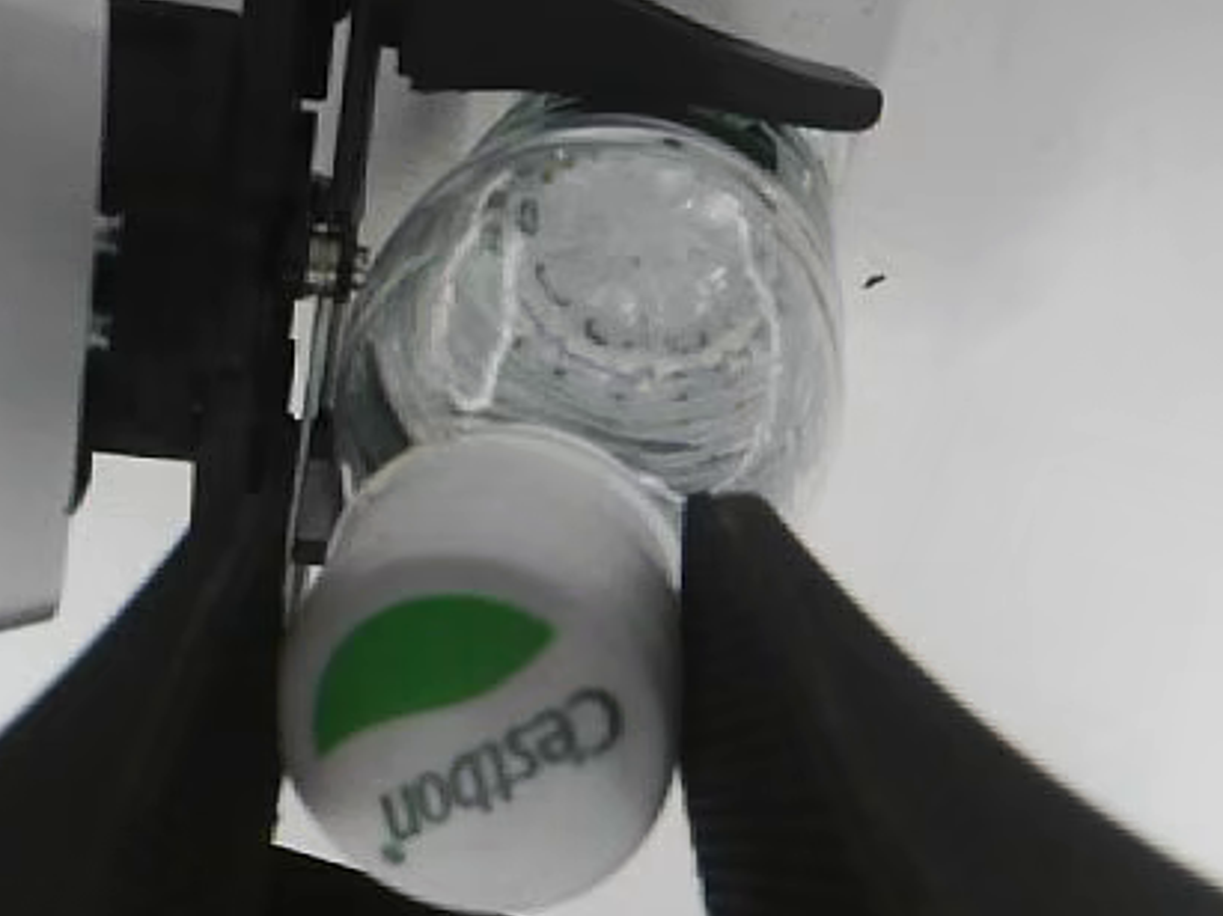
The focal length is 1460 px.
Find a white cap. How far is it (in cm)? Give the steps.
Position in the image: (483, 715)
Edges: (480, 432), (480, 914)
Size in pixels = 914 - 432 = 482 px
True size: about 3.7 cm
Distance = focal length * true size / size in pixels = 1460 * 3.7 / 482 = 11.2 cm
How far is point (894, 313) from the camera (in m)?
0.268
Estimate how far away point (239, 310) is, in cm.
17.7
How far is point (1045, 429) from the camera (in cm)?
26.9
